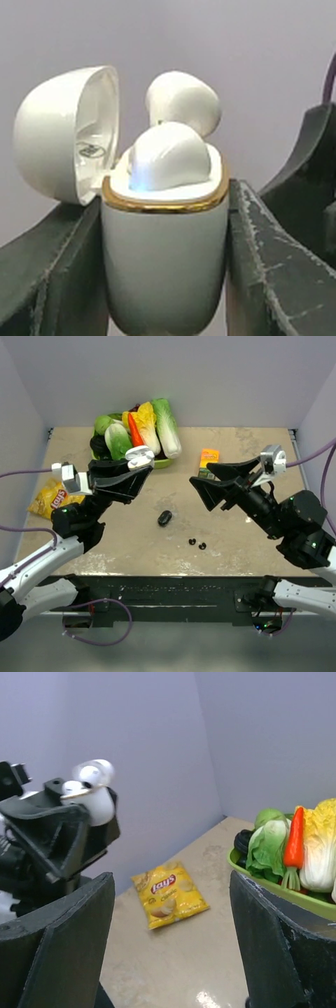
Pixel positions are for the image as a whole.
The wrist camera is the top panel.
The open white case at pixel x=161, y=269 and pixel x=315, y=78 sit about 0.681 m from each other.
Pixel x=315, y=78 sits 0.755 m from the camera.
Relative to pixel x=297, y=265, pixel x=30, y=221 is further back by 0.806 m.
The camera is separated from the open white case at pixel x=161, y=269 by 0.109 m.
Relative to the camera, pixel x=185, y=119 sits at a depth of 0.143 m.
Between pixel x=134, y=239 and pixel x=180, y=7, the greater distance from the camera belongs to pixel x=180, y=7.
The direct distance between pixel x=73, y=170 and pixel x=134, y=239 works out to 0.015 m.
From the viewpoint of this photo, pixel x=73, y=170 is 0.109 m away.
